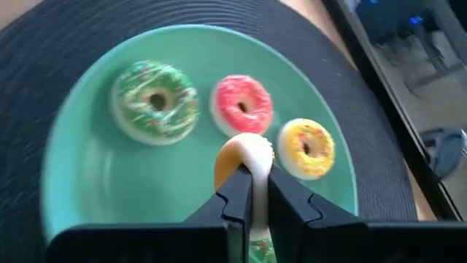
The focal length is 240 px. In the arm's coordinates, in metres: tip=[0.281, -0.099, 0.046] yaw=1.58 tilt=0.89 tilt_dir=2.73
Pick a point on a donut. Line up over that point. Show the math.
Donut: pixel (244, 158)
Where the gripper would land: (215, 192)
Gap right in the picture: about -0.012 m (measured parallel to the ground, though from here the point appears right of the landing spot)
Gap up in the picture: about 0.003 m
Picture right, in the arm's axes = (cos(yaw), sin(yaw)) = (cos(1.58), sin(1.58)) = (-0.009, 1.000)
Picture up, in the arm's axes = (-sin(yaw), cos(yaw)) = (-1.000, -0.009)
Move = gap right * picture right + gap up * picture up = -0.012 * (-0.009, 1.000) + 0.003 * (-1.000, -0.009) = (-0.003, -0.012) m
Goal = tip + move = (0.281, -0.099) + (-0.003, -0.012) = (0.278, -0.111) m
Distance to move = sqrt((-0.003)^2 + (-0.012)^2) = 0.012 m
Lined up to begin with (within 0.02 m)? 0.012 < 0.02, so yes
